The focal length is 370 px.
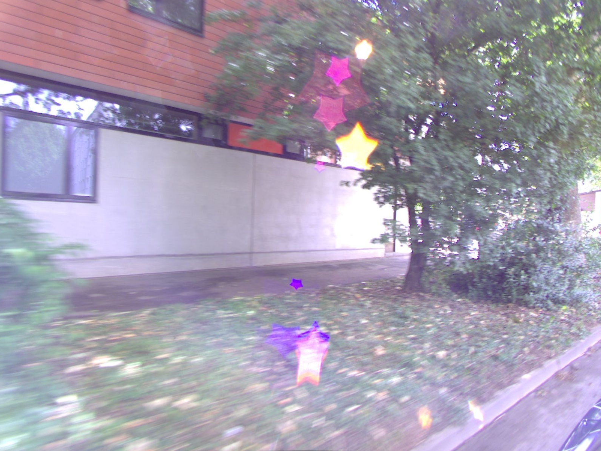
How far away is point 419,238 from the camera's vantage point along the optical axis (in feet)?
17.9

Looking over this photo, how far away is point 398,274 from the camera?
9.15 m

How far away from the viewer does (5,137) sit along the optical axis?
6.92 m

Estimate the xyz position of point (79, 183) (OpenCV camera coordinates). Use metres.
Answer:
(-4.56, -0.84, 7.78)

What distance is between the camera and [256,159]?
10269 mm

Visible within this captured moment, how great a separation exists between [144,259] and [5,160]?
3103mm

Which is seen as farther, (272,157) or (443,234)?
(272,157)

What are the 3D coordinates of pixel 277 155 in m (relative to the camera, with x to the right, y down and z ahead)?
(-0.65, -1.93, 10.71)

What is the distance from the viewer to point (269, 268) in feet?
32.7

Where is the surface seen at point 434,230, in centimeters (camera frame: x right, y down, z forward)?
(181, 7, 499)

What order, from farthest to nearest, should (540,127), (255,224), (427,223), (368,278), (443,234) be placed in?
(255,224) > (368,278) > (427,223) > (443,234) > (540,127)

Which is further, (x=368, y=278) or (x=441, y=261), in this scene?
(x=368, y=278)

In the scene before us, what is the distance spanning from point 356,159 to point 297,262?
5668 millimetres

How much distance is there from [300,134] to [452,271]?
12.4 ft

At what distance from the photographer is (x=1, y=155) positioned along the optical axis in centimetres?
687

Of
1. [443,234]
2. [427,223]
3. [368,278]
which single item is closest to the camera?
[443,234]

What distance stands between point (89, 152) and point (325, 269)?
623cm

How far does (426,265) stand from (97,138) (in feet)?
23.1

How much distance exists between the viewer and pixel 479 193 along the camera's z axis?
18.1 ft

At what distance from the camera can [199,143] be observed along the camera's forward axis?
9.25 m

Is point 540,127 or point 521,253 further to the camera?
point 521,253

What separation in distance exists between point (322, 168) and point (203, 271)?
4.95m

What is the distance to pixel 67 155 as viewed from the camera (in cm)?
756
